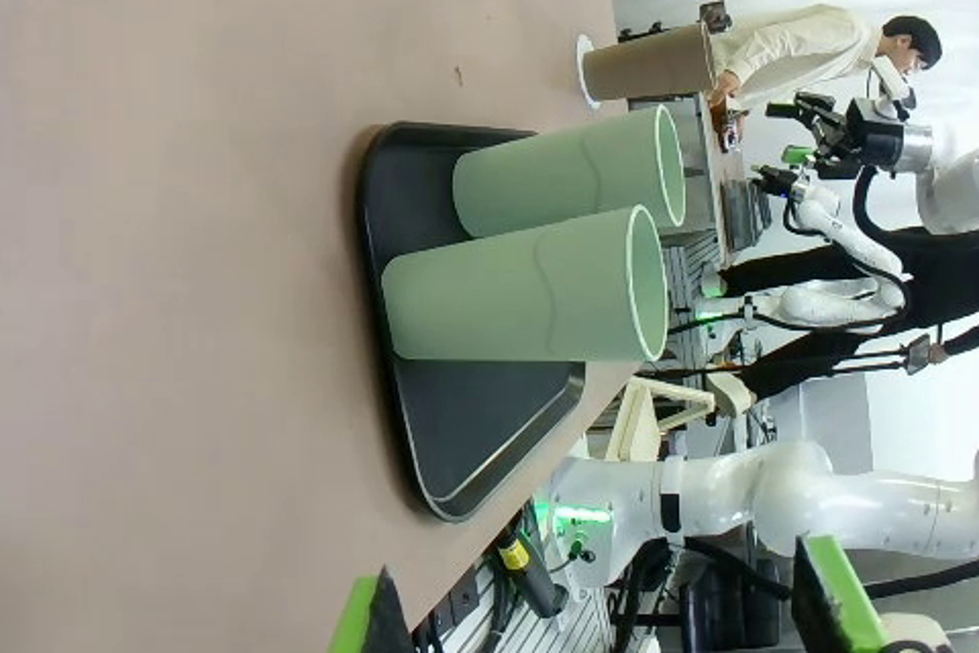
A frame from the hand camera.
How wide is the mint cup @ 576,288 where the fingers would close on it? 6.9 centimeters.
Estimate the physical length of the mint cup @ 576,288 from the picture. 16.4 centimeters.
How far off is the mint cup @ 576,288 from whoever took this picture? 36.6 centimeters.
